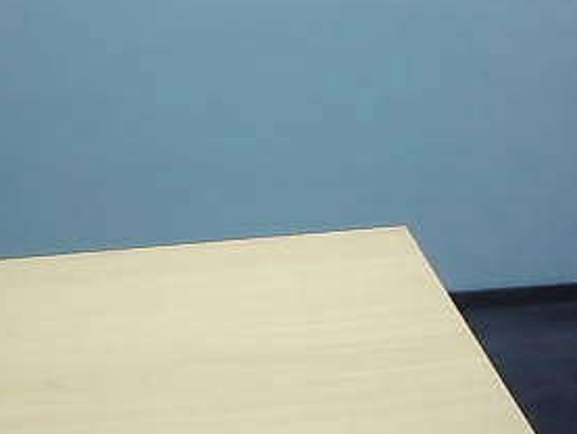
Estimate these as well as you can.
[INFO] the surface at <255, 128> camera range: 1.84 m
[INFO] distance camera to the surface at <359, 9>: 1.79 m
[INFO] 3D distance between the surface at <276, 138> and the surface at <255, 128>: 0.05 m
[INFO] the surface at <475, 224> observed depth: 2.03 m
